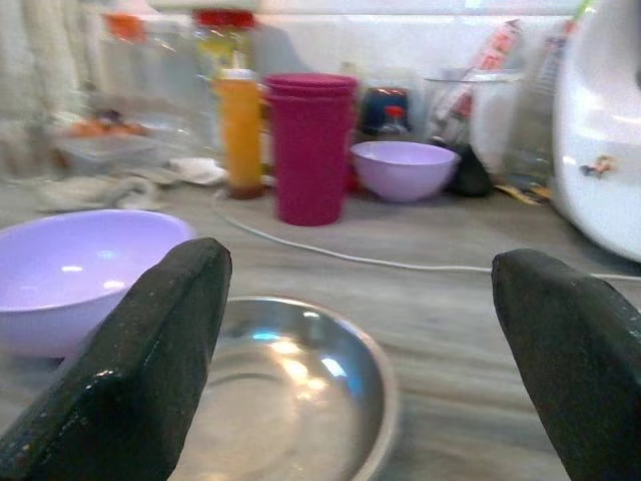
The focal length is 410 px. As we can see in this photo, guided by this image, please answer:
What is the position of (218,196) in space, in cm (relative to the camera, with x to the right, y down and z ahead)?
(-13.4, -5.1, 53.7)

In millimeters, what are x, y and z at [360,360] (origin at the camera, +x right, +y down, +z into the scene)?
(21, 66, 214)

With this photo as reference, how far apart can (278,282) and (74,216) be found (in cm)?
16.4

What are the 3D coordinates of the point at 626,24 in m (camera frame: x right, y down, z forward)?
(0.308, -0.211, 0.405)

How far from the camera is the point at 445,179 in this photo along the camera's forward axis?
19.99 inches

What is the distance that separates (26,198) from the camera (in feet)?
1.713

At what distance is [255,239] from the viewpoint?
41.8cm

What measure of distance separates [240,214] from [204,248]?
394mm

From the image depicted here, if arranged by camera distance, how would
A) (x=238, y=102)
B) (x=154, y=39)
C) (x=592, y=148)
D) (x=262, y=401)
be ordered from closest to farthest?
(x=262, y=401), (x=592, y=148), (x=238, y=102), (x=154, y=39)

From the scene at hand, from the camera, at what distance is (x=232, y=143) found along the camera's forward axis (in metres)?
0.501

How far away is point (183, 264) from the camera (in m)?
0.080

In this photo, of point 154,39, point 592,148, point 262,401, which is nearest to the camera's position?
point 262,401

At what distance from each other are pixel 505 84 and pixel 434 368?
1.487 ft

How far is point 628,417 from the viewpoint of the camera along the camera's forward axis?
0.058m

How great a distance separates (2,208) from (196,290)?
551 millimetres

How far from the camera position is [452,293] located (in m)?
0.327

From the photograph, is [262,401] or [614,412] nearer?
[614,412]

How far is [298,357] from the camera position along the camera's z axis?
22.9 cm

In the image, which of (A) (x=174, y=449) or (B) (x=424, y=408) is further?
(B) (x=424, y=408)

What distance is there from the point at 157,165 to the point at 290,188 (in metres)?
0.269

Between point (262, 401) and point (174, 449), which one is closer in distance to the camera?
point (174, 449)

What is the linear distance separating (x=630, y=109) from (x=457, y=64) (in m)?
0.269

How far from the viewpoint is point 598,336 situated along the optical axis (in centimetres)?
6.3
